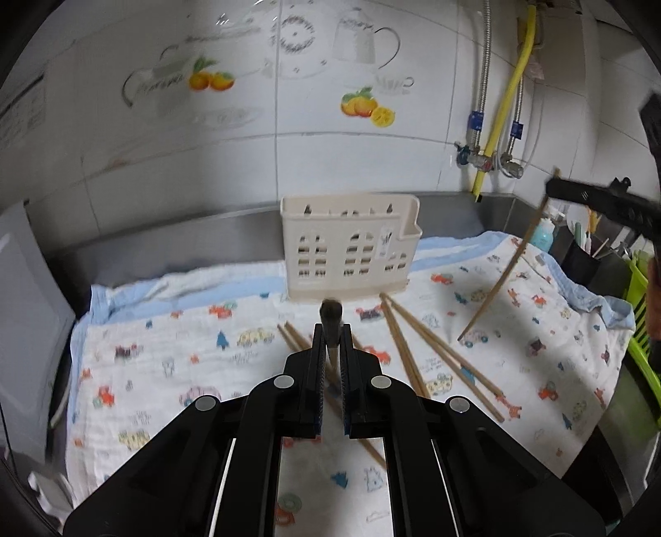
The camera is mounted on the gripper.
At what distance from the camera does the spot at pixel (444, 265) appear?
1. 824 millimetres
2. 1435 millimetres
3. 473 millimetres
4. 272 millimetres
3
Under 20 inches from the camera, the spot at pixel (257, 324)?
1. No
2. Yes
2
